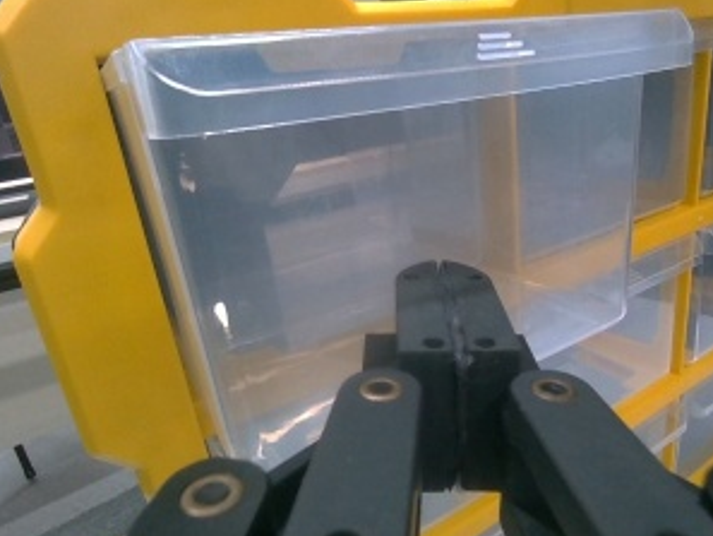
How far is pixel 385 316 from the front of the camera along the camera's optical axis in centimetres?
13.7

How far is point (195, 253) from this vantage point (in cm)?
9.4

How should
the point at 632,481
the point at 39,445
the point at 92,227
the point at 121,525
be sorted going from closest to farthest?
1. the point at 632,481
2. the point at 92,227
3. the point at 121,525
4. the point at 39,445

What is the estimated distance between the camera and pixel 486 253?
158mm

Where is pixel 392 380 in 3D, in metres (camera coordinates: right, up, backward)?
(0.005, -0.017, -0.076)

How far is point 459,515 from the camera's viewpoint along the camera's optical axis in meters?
0.199

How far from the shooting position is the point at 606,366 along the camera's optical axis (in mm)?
239

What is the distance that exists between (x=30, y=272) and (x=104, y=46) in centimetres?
4.6

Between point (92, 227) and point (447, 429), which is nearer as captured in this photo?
point (447, 429)

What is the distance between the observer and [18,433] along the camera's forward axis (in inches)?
49.30

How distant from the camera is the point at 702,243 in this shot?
240mm

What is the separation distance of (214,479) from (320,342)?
2.49 inches

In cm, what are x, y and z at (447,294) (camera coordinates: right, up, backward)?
(2.0, -0.6, -11.3)

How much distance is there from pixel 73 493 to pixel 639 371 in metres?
1.609

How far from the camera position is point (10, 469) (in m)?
1.585

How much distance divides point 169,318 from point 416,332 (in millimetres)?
48

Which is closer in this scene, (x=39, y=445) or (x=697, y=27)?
(x=697, y=27)

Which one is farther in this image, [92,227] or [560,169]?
[560,169]

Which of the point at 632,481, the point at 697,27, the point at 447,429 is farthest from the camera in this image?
the point at 697,27

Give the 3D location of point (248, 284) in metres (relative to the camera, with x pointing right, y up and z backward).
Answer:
(-0.021, -0.003, -0.104)

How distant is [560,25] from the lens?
10.9cm

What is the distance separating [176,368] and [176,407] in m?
0.013

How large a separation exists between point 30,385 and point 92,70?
136.4 centimetres
